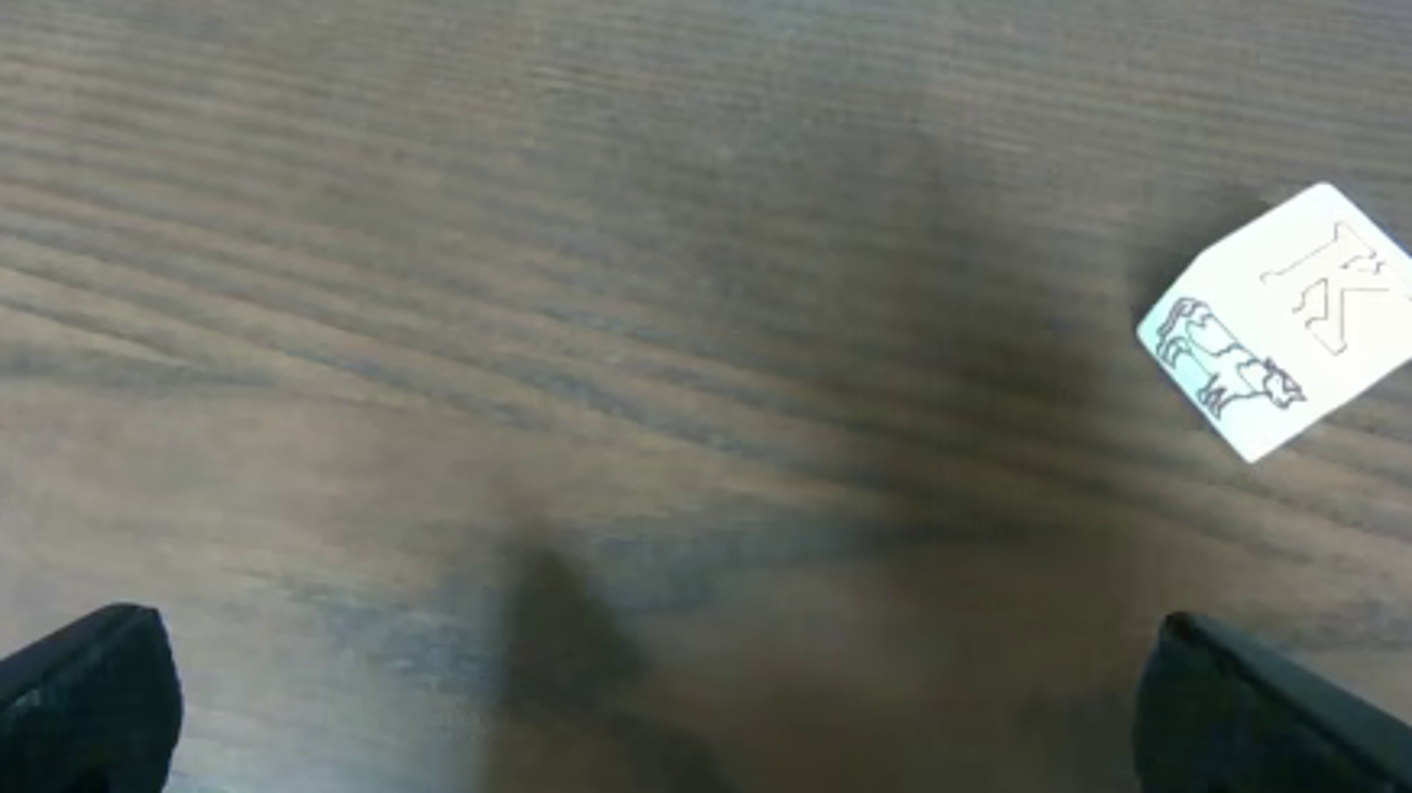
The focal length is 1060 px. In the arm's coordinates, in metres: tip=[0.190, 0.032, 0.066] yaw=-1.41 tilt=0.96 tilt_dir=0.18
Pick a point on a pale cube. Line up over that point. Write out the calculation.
Pale cube: at (1303, 318)
Going straight down, the gripper lands at: (648, 753)
Offset right in the image ≈ 0.104 m
Offset up in the image ≈ 0.061 m
Image right, in the arm's axes = (cos(yaw), sin(yaw)) = (cos(-1.41), sin(-1.41)) = (0.160, -0.987)
Image up, in the arm's axes = (-sin(yaw), cos(yaw)) = (0.987, 0.160)
Move = offset right × image right + offset up × image up = 0.104 × (0.160, -0.987) + 0.061 × (0.987, 0.160) = (0.077, -0.093) m
Goal = tip + move = (0.190, 0.032) + (0.077, -0.093) = (0.267, -0.061) m
Distance to move = √(0.077² + (-0.093)²) = 0.121 m
Lined up before moving (within 0.02 m)? 0.121 ≥ 0.02, so no
